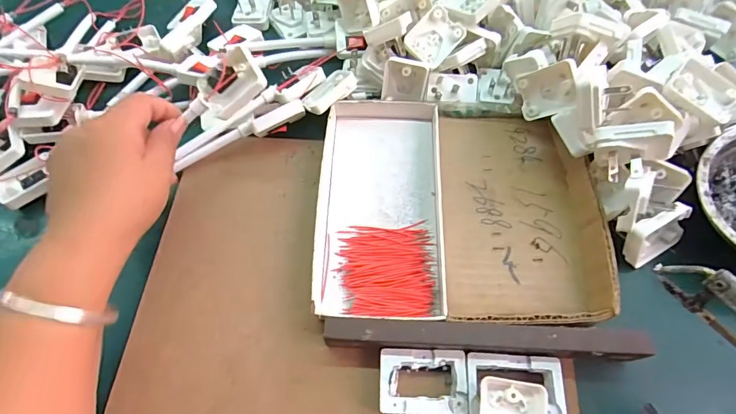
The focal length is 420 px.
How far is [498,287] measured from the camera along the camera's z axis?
305mm

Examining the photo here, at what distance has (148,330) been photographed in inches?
11.95

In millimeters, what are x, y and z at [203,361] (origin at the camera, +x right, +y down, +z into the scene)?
(-116, 109, 294)

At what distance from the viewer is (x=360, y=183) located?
351mm

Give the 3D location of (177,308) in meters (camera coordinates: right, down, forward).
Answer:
(-0.142, 0.076, 0.310)

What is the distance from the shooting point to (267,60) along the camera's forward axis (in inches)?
15.60

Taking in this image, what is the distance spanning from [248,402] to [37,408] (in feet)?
0.377

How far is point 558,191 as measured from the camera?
340mm

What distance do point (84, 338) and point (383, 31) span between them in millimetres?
309

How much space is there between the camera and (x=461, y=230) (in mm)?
326

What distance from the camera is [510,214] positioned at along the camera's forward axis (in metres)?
0.333

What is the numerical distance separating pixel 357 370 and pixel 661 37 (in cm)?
37.3

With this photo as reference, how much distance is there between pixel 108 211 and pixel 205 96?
10.7cm

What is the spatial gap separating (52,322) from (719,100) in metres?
0.466

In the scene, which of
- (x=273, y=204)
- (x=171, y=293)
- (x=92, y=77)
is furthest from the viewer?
(x=92, y=77)

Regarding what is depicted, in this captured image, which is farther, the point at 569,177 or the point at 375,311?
the point at 569,177

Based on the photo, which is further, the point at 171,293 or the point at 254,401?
the point at 171,293

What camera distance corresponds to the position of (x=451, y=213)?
32.9 cm

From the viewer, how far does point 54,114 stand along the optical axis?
0.356m

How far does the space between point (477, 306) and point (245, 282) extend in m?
0.173

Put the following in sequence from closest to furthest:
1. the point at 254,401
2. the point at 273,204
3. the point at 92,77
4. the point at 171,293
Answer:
1. the point at 254,401
2. the point at 171,293
3. the point at 273,204
4. the point at 92,77

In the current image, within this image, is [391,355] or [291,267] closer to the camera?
[391,355]

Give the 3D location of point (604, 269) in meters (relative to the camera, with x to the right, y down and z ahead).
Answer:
(0.167, 0.044, 0.293)
